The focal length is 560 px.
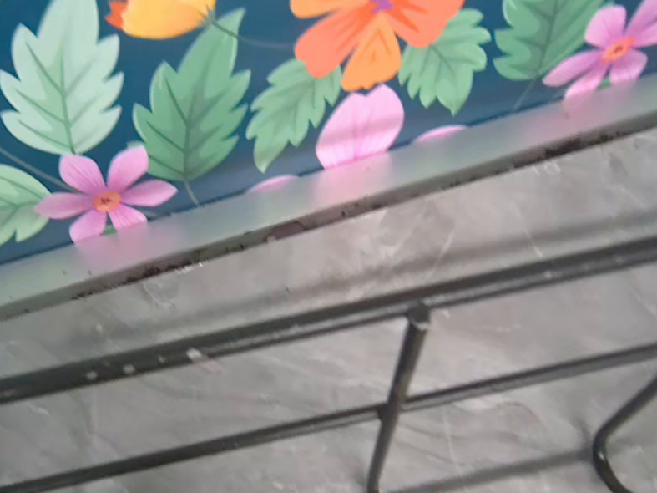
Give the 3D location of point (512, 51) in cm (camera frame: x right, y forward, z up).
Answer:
(7.5, 28.1, 7.8)

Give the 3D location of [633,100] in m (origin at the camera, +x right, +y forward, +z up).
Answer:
(0.140, 0.322, 0.063)

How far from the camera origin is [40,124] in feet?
0.667

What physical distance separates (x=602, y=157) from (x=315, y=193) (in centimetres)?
12.4

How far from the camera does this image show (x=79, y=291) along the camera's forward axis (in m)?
0.231

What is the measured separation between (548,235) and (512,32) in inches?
3.23

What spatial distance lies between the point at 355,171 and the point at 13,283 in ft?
0.573

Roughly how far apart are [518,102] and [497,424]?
0.157m

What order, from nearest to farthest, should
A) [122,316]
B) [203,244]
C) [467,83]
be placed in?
1. [122,316]
2. [203,244]
3. [467,83]

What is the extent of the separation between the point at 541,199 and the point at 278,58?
128mm

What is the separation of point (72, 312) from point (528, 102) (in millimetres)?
240

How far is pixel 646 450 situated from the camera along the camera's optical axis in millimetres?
224

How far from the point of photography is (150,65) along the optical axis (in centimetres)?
20.6

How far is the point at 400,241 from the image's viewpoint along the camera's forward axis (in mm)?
256

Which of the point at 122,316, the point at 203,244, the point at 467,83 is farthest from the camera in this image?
the point at 467,83

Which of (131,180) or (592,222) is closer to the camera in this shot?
(131,180)

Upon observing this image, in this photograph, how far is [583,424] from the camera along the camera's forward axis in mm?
226

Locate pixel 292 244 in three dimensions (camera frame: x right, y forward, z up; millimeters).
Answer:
(-18, 251, 0)

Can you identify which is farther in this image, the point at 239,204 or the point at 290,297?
the point at 239,204

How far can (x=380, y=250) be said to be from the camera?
25.4cm

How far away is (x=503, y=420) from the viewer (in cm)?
22.4

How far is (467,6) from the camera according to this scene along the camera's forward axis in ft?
0.821

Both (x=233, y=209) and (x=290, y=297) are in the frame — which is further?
(x=233, y=209)
